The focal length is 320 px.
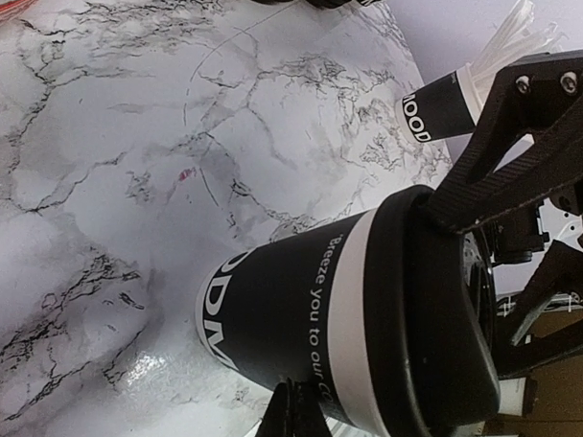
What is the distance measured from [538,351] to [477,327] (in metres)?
0.065

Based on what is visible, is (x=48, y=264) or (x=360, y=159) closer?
(x=48, y=264)

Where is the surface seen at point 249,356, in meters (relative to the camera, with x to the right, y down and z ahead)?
(-0.015, 0.050, 0.109)

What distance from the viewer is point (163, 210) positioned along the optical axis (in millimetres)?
150

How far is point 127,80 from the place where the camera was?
0.144 meters

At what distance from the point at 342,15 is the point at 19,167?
37.2 cm

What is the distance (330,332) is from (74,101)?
147mm

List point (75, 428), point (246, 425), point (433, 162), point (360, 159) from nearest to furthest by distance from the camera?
point (75, 428), point (246, 425), point (360, 159), point (433, 162)

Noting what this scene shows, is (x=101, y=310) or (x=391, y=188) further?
(x=391, y=188)

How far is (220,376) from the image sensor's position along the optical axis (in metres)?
0.154

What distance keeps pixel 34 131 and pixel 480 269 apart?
185 millimetres

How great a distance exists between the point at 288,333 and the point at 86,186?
10.7 cm

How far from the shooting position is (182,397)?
136 millimetres

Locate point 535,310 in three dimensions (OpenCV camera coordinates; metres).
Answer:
(0.108, 0.040, 0.111)

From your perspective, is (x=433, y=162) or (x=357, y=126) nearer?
(x=357, y=126)

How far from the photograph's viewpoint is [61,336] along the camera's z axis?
0.341ft

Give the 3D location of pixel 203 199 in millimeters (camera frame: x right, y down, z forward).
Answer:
(-47, -10, 168)

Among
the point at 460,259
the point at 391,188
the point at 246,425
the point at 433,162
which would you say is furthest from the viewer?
the point at 433,162

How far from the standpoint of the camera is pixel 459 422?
67 mm

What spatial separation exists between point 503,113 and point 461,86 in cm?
27.2

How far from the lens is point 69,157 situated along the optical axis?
0.391 feet

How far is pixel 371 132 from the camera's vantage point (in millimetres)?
319

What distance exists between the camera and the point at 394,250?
0.242 feet
